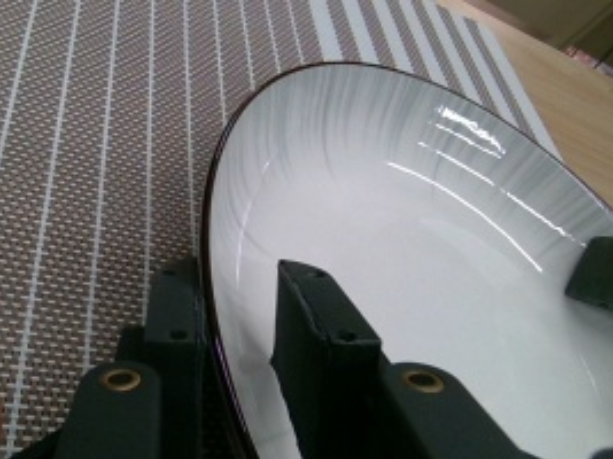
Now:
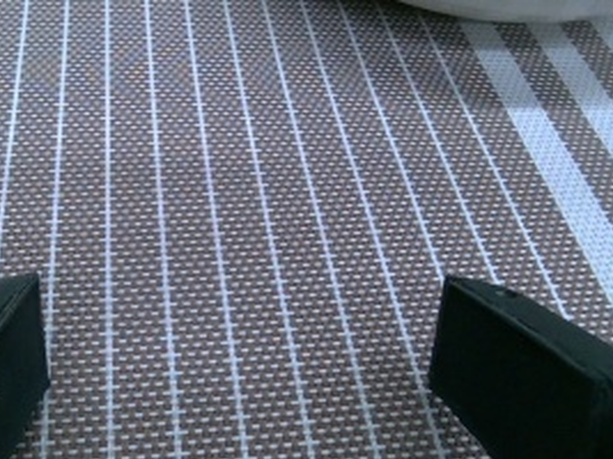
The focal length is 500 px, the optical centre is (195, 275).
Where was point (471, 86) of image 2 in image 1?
out of view
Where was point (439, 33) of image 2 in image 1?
out of view
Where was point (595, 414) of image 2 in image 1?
on the gripper
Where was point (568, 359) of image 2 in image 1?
on the gripper
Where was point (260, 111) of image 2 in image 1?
out of view
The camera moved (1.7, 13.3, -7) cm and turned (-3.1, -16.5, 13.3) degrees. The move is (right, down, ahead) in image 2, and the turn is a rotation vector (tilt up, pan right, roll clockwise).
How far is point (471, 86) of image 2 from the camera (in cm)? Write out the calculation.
Same point in image 1: out of view, so can't triangulate
Depth ~ 14.6 cm
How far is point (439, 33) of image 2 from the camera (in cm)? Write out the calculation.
Same point in image 1: out of view, so can't triangulate
Depth ~ 15.8 cm
